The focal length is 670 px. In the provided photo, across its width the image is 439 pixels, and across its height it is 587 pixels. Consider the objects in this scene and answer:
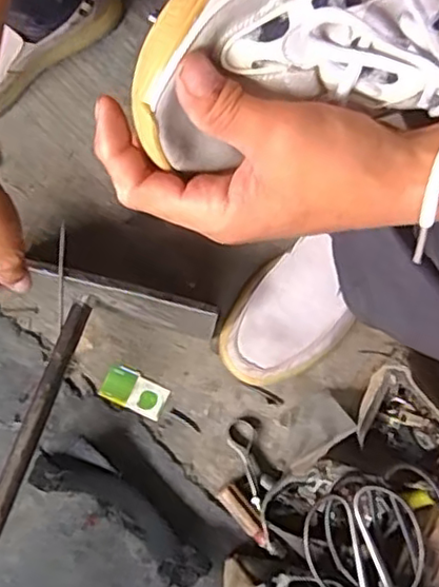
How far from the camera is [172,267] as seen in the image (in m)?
0.677

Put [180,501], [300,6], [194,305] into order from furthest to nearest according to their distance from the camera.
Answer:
[180,501], [194,305], [300,6]

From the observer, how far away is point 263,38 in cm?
27.7

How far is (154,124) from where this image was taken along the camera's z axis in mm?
290

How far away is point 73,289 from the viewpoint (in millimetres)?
612

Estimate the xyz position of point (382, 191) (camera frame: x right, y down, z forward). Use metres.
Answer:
(0.068, -0.043, 0.279)

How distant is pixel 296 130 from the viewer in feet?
0.881

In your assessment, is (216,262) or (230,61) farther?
(216,262)

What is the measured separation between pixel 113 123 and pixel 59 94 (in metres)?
0.426

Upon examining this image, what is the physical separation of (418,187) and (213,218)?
0.089 m

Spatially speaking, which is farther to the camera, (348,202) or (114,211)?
(114,211)

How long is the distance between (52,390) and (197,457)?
15.7cm

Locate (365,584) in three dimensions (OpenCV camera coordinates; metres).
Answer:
(0.112, 0.223, 0.546)

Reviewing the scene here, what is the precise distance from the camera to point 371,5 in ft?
0.841

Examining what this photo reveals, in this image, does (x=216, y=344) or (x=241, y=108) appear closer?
(x=241, y=108)

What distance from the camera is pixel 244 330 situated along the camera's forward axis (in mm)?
622

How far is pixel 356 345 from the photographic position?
2.193ft

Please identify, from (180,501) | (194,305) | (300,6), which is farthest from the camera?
(180,501)

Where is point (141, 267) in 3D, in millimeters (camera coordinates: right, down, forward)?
(-79, -27, 676)

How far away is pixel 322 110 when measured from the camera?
274 millimetres

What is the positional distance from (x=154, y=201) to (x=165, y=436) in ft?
1.284

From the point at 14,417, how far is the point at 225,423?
20.1 cm

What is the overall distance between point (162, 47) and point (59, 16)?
0.393 meters
